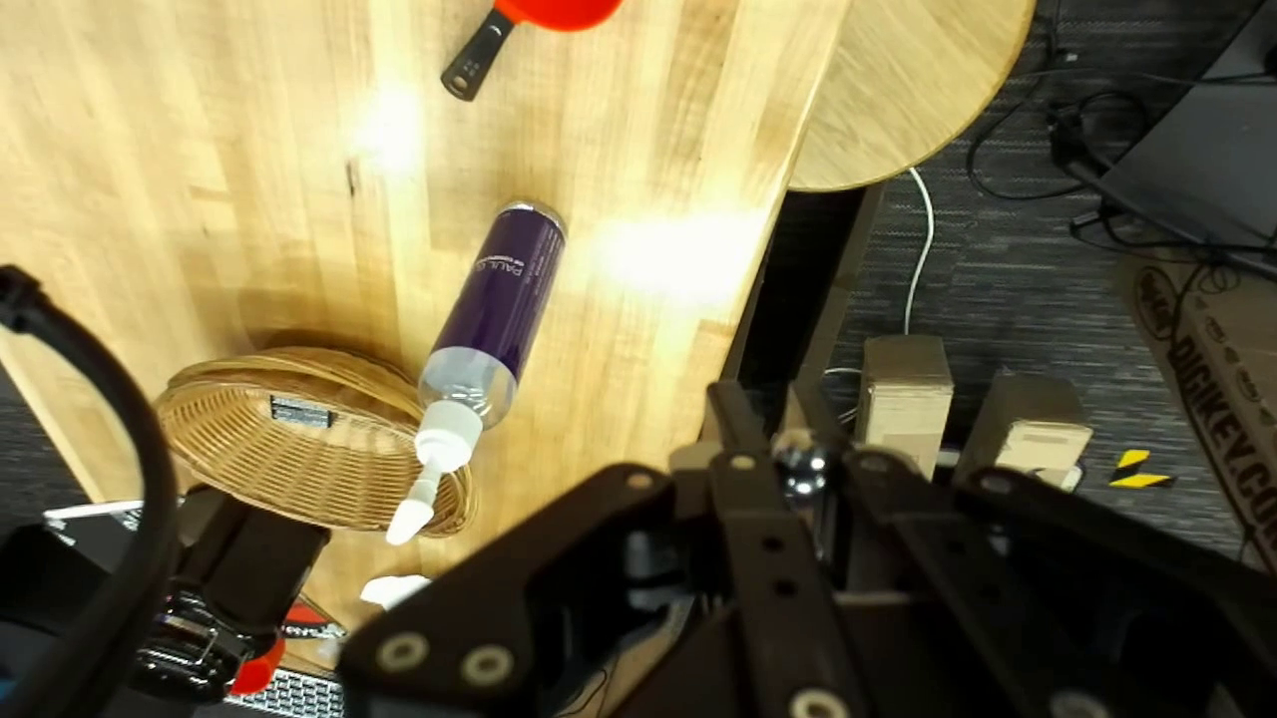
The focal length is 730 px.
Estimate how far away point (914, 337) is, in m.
1.564
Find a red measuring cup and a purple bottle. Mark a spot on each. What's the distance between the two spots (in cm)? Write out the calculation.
Red measuring cup: at (467, 68), depth ≈ 38.1 cm
Purple bottle: at (467, 385), depth ≈ 34.1 cm
Difference in the image plane ≈ 16.4 cm
Depth difference = 38.1 - 34.1 = 4.0 cm
Distance = √(difference in the image plane² + depth difference²) = √(16.4² + 4.0²) = 16.9 cm
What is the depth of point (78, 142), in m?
0.459
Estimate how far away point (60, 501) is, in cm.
247.4
